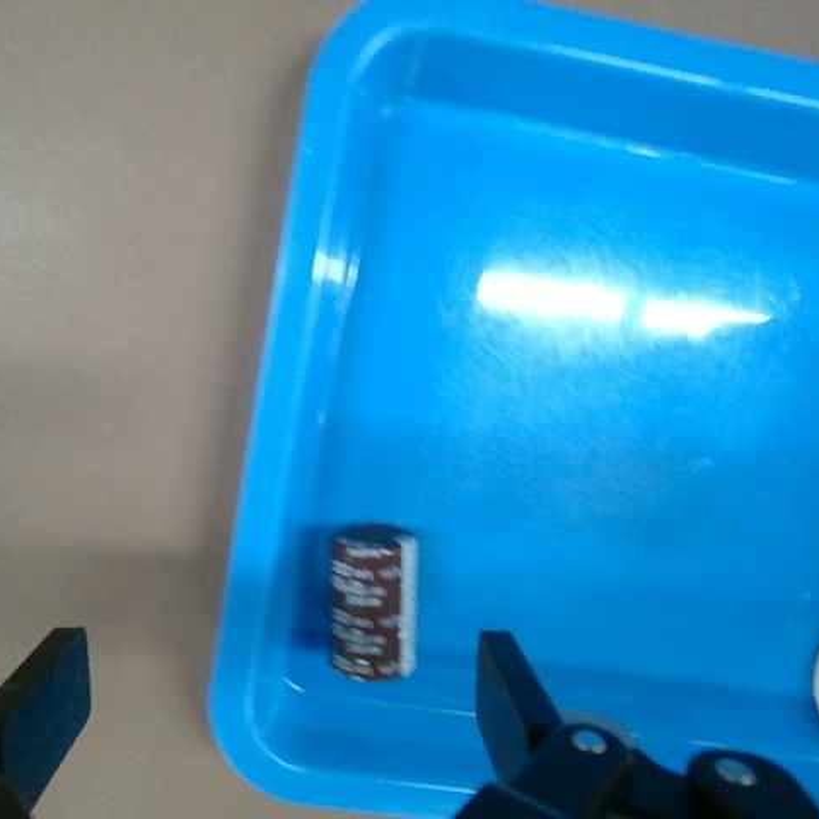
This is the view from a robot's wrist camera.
sideways and up-down fingertip shift to the dark cylindrical electrolytic capacitor ... Right by 2.6 centimeters, up by 1.5 centimeters.
TCP to the dark cylindrical electrolytic capacitor along tool axis ... 4.6 centimeters.
